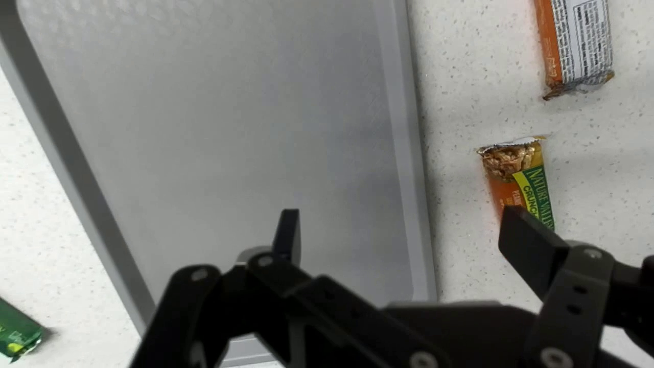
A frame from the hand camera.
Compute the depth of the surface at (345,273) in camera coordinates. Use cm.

Around 37.2 centimetres.

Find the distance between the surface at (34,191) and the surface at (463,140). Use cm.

Around 38.8 centimetres.

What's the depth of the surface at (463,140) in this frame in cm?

Around 32.1 centimetres.

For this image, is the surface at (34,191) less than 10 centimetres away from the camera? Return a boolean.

False

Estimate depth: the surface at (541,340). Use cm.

Around 7.3 centimetres.

